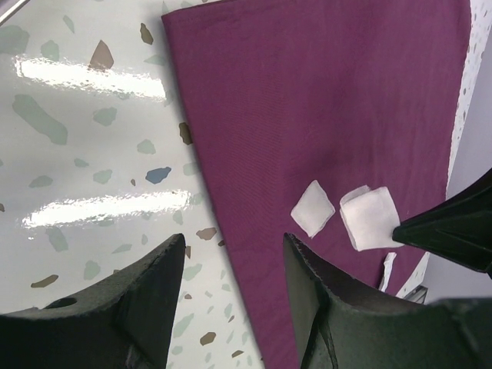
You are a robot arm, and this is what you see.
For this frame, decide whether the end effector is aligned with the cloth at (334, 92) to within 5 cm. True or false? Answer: false
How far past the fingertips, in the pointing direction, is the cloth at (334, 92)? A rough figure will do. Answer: 21 cm
